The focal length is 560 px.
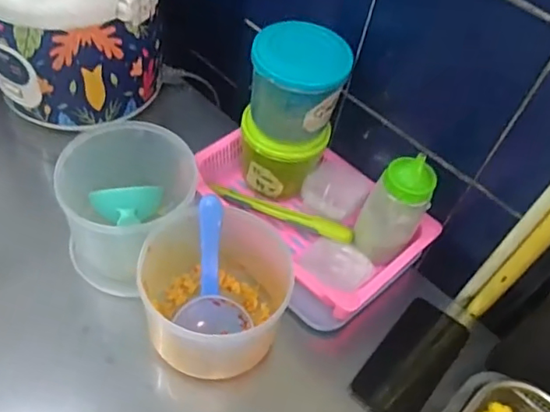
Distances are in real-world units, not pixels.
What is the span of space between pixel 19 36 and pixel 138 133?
0.19 m

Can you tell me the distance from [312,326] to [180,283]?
0.18 metres

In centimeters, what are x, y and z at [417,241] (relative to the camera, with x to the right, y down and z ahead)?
(18.0, 5.0, 73.3)

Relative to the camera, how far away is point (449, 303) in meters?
0.77

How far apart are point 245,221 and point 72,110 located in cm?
32.8

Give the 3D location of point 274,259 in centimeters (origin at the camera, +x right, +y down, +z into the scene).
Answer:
(-0.3, 6.5, 63.7)

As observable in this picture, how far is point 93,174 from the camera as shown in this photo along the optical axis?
0.69m

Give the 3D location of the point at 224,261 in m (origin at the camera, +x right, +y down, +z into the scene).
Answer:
(-0.068, 0.074, 0.708)

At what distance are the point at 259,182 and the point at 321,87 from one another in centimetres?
15.9

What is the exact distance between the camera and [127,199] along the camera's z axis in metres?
0.73

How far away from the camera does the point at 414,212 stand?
694 mm

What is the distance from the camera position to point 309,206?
0.79 meters

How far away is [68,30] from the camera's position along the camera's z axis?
708 millimetres

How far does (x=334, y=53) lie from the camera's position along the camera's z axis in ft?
2.27

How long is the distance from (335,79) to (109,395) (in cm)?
45.7

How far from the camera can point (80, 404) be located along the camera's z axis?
595mm

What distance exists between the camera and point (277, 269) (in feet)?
2.10
